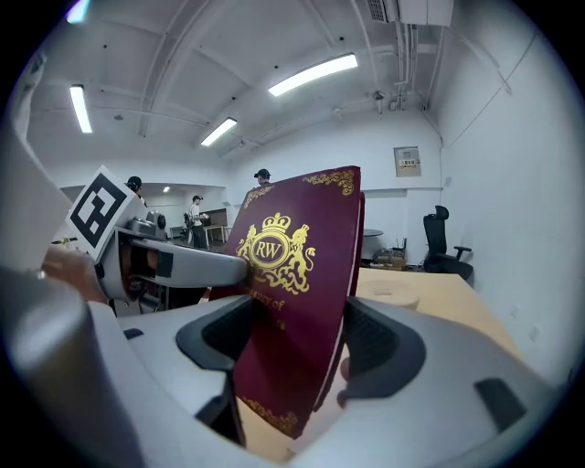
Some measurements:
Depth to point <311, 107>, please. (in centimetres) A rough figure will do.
220 centimetres or so.
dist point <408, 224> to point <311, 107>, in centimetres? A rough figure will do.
approx 289 centimetres
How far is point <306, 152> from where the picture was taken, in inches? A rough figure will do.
About 112 inches.
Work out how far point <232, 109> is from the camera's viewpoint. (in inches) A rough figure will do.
84 inches or so.
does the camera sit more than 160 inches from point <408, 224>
No
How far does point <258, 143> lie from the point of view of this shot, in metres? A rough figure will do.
I'd say 3.31 metres.
